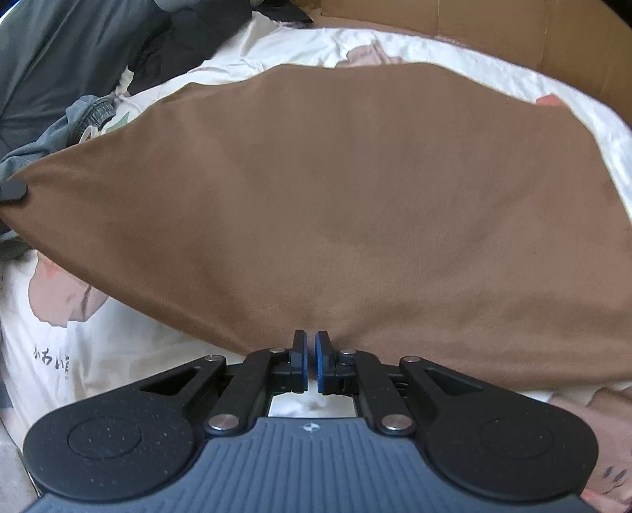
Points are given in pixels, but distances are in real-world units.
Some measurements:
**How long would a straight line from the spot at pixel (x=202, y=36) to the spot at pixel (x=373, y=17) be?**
around 33.9 centimetres

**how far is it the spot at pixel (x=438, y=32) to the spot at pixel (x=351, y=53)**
around 21.4 centimetres

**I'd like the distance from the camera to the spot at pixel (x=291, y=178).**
around 22.4 centimetres

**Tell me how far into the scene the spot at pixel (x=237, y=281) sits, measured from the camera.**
around 19.5 centimetres

